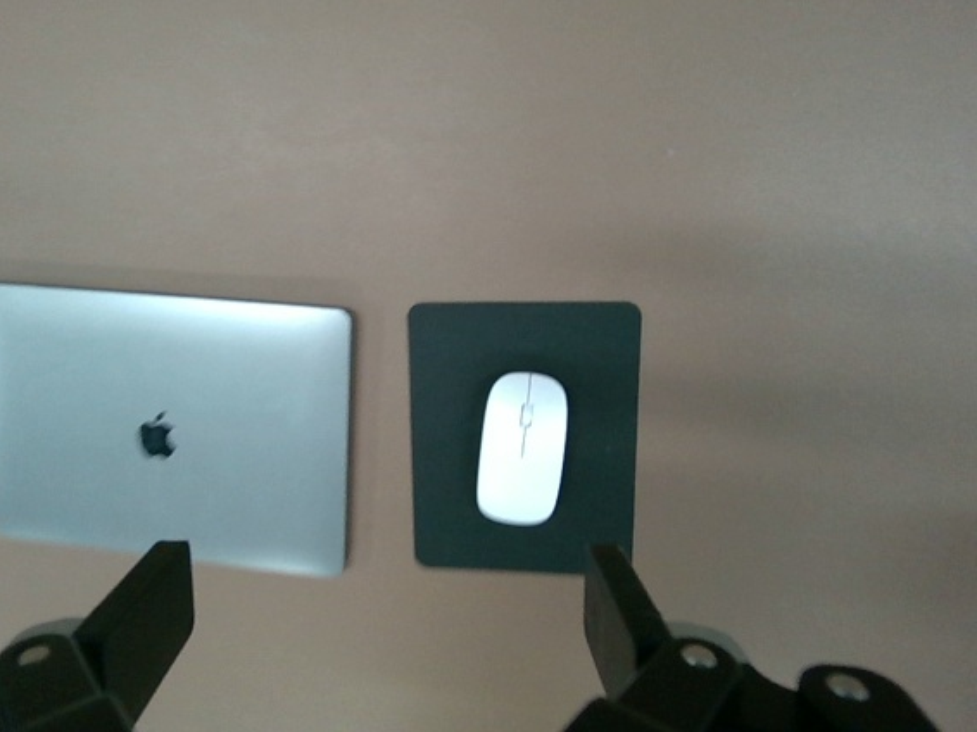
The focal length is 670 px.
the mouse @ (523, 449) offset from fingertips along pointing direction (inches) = 12
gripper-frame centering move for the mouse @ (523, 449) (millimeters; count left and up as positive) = (-76, -52)
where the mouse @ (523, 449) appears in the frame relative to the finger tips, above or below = above
